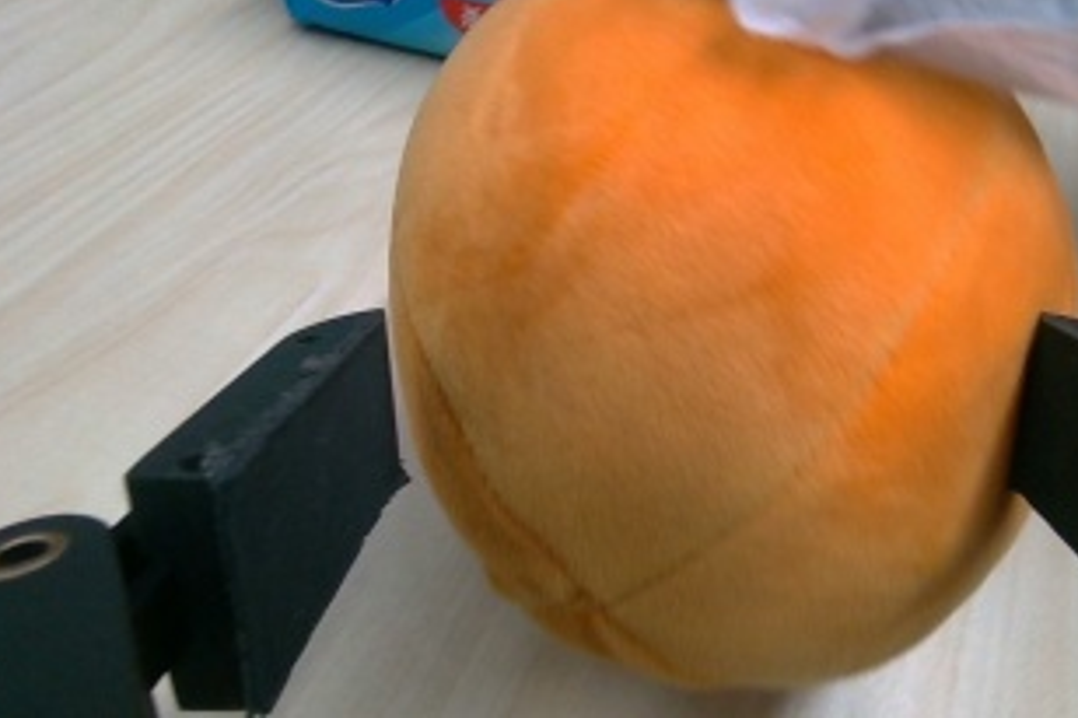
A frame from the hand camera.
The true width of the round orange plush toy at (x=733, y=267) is 3.0 inches.
